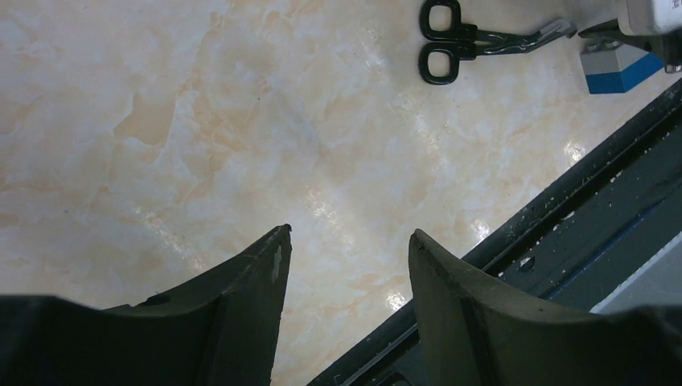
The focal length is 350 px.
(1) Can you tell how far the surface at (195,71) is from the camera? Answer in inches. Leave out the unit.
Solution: 8.8
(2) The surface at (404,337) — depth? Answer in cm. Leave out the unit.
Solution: 33.0
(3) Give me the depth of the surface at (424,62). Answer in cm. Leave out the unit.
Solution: 26.2
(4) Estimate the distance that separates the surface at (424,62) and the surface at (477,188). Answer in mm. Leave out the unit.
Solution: 118
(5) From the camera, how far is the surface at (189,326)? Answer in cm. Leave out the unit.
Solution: 5.7
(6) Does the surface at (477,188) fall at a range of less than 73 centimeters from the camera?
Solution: Yes
